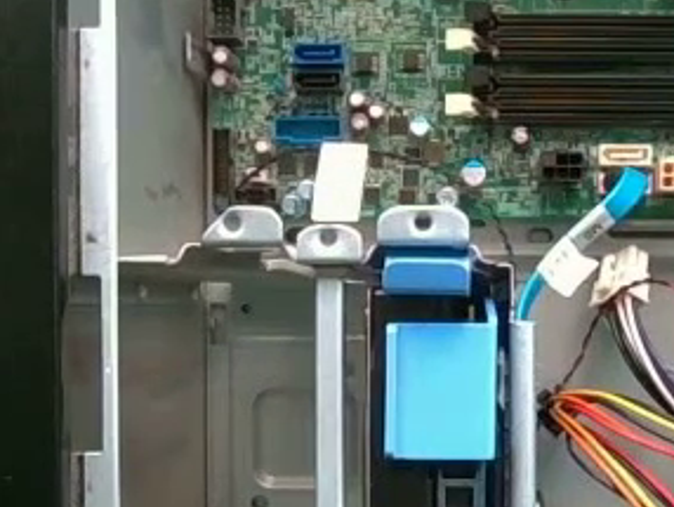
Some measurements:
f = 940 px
How far does the camera sit from the surface at x=253, y=76? -> 32.2 centimetres from the camera.
Need depth of the surface at x=5, y=74 from the camera. -> That's 16.9 centimetres.
Depth of the surface at x=479, y=86 from the viewer? -> Roughly 29.5 centimetres.
I'd like to know which is nearer the camera: the surface at x=192, y=12 or the surface at x=345, y=220. -> The surface at x=345, y=220, it seems.
Please identify which of the surface at x=359, y=112 and the surface at x=126, y=29 is nearest the camera. -> The surface at x=126, y=29 is nearer.
For the log: distance between the surface at x=192, y=12 and the surface at x=5, y=74? -> It comes to 15.1 centimetres.
